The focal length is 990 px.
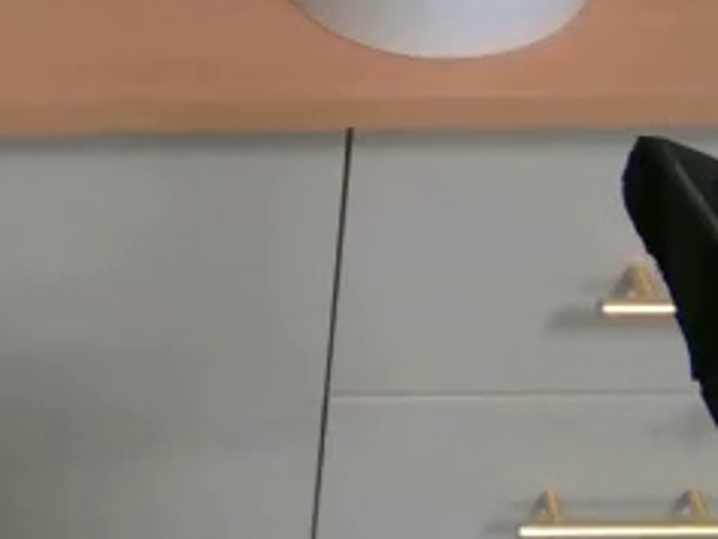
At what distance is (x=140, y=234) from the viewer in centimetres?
41.4

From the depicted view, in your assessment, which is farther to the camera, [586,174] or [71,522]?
[71,522]

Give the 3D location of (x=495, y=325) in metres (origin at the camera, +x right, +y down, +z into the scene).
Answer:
(0.062, 0.025, 0.486)

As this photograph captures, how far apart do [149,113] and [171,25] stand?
4.9 cm

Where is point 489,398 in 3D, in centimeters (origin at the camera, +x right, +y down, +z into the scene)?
(6.4, 6.5, 53.3)

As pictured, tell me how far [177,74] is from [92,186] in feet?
0.207

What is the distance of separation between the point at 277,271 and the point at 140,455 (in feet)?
0.569

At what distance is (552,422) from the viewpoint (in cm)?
55.6

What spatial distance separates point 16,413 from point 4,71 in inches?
8.77

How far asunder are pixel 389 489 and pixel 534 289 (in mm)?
184

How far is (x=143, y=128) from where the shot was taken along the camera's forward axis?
0.355 metres

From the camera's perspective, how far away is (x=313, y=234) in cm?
42.4

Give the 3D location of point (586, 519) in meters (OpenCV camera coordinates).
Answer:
(0.131, 0.147, 0.632)

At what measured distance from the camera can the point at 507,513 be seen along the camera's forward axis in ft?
2.063

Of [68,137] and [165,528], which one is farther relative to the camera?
[165,528]

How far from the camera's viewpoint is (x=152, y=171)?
0.386m

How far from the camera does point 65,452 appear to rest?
1.788 ft

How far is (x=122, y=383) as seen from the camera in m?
0.497

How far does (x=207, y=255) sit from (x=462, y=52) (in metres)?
0.139

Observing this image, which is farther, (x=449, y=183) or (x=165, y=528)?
(x=165, y=528)

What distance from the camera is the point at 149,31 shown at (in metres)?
0.376
